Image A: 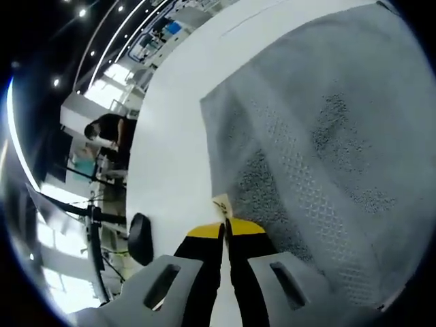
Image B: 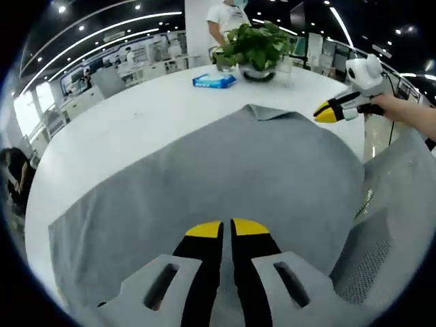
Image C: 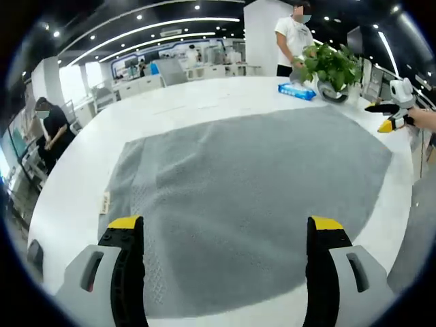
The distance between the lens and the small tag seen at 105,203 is 6.6 inches.
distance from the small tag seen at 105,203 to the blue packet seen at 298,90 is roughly 28.7 inches
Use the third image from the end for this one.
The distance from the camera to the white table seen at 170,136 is 10.0 inches.
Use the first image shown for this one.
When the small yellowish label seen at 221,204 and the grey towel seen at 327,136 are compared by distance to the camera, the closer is the grey towel.
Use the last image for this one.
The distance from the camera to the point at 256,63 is 122.2 inches.
